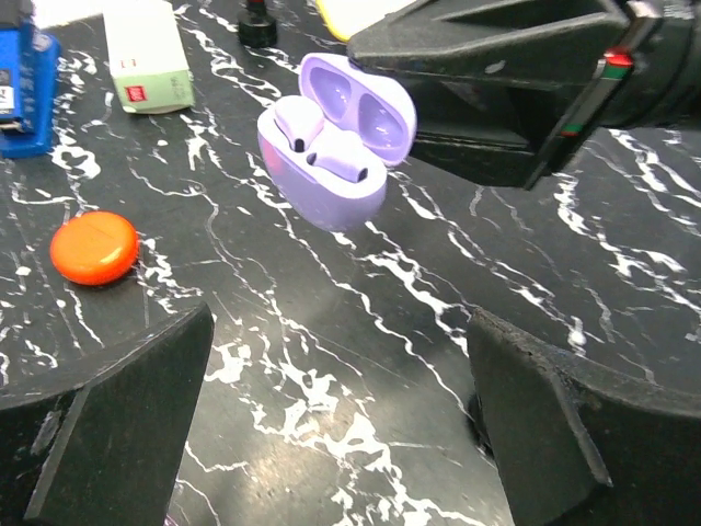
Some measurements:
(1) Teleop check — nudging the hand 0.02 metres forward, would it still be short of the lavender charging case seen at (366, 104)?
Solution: Yep
